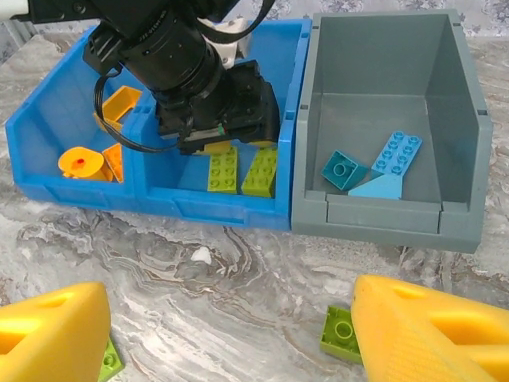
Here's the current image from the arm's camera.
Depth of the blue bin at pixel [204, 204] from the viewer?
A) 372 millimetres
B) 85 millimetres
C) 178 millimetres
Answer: A) 372 millimetres
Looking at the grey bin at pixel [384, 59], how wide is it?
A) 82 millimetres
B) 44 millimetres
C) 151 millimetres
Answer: C) 151 millimetres
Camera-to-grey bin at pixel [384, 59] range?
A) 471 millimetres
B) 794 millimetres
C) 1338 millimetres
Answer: A) 471 millimetres
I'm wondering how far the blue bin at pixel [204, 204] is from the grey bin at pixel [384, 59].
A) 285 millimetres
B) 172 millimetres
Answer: A) 285 millimetres
